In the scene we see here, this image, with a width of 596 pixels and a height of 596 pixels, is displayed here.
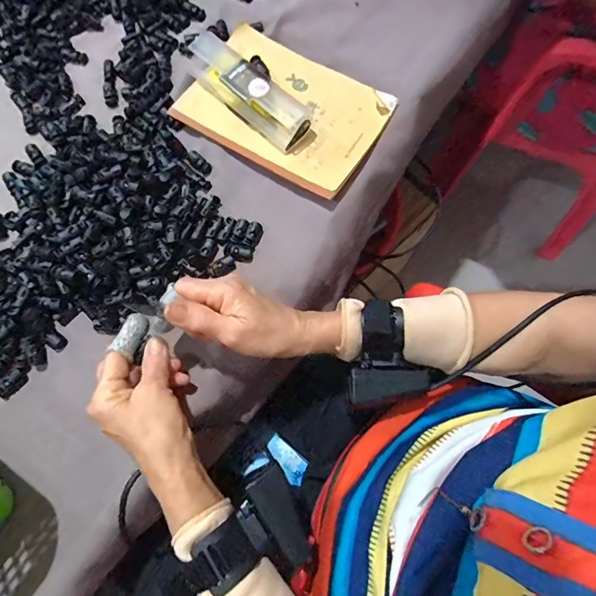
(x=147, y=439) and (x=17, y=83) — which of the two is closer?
(x=147, y=439)

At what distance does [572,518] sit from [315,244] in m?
0.293

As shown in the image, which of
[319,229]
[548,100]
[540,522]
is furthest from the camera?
[548,100]

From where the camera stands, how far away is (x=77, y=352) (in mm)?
387

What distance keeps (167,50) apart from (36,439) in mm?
437

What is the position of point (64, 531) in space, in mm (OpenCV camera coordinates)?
(-192, 191, 339)

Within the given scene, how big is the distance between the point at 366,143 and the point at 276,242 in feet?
0.465

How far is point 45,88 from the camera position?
46.6cm

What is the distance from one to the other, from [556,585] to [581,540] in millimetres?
25

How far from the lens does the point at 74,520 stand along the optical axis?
1.126 ft

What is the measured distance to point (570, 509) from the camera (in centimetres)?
21.1

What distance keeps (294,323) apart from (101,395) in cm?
15.6

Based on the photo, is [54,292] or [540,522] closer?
[540,522]

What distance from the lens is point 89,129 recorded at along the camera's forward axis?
446mm

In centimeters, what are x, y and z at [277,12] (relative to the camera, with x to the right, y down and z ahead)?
(-2.4, -33.6, 48.5)

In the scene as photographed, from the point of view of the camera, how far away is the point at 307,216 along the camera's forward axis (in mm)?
430

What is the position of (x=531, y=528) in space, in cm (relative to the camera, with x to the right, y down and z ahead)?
(12.3, 12.1, 21.8)

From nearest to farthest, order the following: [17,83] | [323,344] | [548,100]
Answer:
[323,344], [17,83], [548,100]

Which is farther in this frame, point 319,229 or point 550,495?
point 319,229

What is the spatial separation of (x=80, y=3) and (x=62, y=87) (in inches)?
4.56

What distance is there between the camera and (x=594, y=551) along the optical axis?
0.636 feet

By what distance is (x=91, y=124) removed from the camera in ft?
1.483

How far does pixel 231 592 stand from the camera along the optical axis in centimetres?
26.9
